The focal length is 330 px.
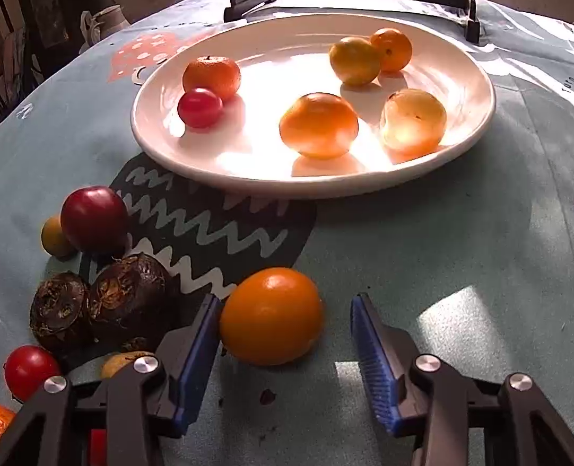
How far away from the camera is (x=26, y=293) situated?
0.15 metres

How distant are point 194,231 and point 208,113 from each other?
0.08 m

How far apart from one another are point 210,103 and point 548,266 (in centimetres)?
21.9

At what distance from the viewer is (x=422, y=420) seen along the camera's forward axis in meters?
0.06

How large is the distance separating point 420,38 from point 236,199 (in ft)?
0.72

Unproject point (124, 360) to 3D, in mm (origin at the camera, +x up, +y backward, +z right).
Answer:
(-49, -105, -61)

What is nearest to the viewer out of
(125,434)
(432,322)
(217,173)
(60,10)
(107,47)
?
(125,434)

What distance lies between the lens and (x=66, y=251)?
0.17 meters

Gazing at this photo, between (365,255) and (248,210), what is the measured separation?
6.5 cm

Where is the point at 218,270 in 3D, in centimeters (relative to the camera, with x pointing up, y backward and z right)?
(-1.8, -15.4, -3.3)

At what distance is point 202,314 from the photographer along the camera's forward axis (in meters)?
0.10

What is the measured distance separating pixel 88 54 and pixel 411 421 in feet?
1.93

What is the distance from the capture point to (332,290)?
0.14 meters

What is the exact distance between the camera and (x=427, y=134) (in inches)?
5.89

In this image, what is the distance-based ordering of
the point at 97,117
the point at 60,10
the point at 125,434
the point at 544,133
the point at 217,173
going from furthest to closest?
the point at 60,10, the point at 97,117, the point at 544,133, the point at 217,173, the point at 125,434

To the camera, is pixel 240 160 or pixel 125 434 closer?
pixel 125 434

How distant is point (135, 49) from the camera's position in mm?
362

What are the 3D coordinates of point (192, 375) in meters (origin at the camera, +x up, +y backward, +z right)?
(-0.040, -0.082, -0.026)

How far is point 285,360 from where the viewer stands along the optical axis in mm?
110

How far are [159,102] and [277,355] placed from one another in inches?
7.87

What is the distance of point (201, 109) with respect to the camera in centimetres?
19.9

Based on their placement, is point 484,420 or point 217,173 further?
point 217,173
